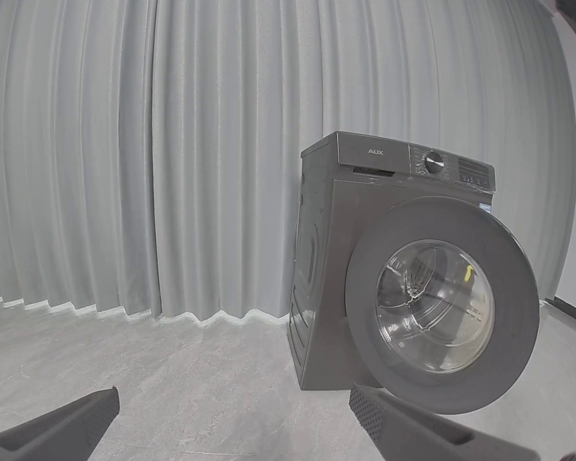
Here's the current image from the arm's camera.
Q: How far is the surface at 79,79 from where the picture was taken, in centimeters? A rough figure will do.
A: The surface at 79,79 sits about 84 cm away.
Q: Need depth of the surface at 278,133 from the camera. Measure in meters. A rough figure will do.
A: Close to 1.11 m.
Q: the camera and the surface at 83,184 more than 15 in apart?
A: yes
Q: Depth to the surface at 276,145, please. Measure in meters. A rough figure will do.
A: 1.12 m or so.
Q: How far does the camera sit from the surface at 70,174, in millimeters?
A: Estimated at 918 mm.
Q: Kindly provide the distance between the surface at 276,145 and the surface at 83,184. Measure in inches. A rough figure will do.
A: 37 in or so.
